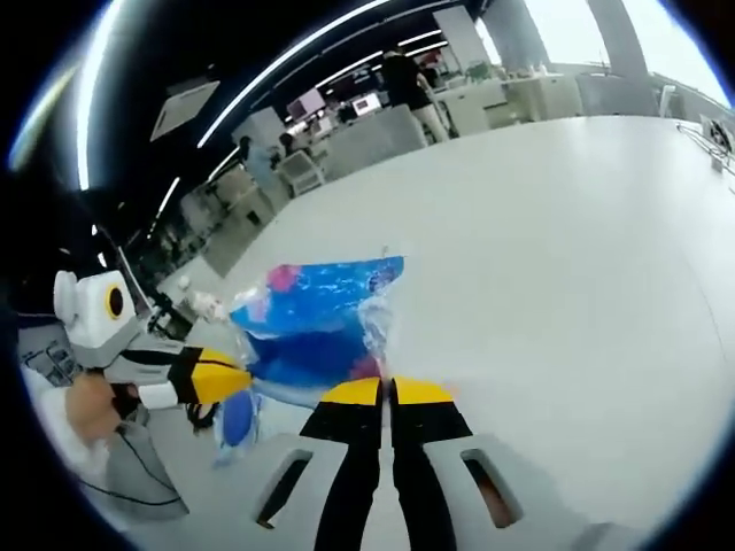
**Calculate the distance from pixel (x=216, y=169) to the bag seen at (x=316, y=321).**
580.1 cm.

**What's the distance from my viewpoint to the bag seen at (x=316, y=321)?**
15.0 cm.

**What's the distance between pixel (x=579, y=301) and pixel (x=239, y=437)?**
47.2 cm.

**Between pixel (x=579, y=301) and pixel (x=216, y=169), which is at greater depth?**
Pixel (x=216, y=169).

